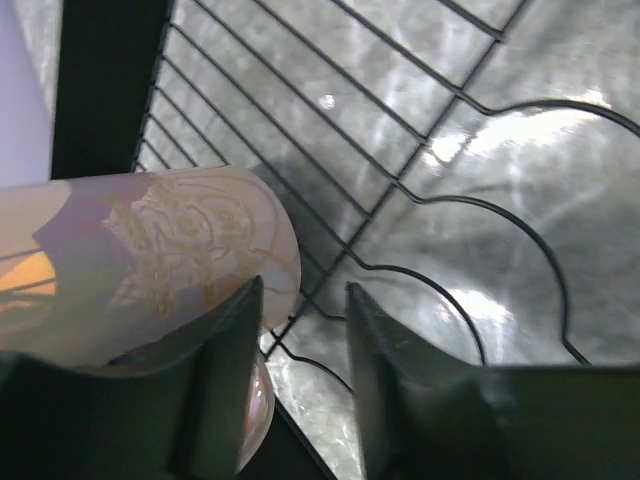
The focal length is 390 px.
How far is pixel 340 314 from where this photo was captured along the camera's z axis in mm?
205

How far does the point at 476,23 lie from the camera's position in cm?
13.3

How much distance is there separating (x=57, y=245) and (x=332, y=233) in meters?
0.118

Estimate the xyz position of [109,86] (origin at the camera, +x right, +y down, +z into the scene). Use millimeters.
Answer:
(-119, -89, 220)

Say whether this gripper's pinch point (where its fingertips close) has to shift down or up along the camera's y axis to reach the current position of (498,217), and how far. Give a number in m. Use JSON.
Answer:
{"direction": "up", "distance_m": 0.027}

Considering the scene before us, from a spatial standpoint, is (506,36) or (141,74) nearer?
(506,36)

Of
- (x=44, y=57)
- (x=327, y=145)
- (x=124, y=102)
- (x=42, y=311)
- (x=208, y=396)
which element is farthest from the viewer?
(x=44, y=57)

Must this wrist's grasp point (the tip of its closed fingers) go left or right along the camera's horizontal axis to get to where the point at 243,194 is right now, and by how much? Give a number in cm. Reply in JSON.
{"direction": "left", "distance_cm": 2.5}

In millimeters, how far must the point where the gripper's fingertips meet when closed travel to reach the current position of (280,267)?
19

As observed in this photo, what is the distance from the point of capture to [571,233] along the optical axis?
0.130 meters

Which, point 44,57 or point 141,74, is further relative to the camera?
point 44,57

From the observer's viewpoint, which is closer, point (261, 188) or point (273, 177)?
point (261, 188)

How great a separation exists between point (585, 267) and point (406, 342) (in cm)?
8.3

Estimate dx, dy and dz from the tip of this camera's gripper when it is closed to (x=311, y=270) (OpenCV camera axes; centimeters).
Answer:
(0.2, -0.3, 6.1)

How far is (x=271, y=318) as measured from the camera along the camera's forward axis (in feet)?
0.542

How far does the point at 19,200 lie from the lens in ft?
0.373

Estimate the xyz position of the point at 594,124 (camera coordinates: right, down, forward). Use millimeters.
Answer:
(85, -37, 120)

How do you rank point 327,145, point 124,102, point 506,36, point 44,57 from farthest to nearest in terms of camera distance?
point 44,57 → point 124,102 → point 327,145 → point 506,36

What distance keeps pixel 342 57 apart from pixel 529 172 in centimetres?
9.1

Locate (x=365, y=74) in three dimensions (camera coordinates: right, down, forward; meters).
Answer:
(0.020, -0.071, 0.164)

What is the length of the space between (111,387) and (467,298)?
0.143m

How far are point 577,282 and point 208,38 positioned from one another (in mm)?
215

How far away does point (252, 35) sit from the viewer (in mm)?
197

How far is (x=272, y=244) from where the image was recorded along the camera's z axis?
161mm

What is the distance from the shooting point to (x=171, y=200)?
0.461ft

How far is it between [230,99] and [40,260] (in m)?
0.144

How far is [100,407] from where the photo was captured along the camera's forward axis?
46mm
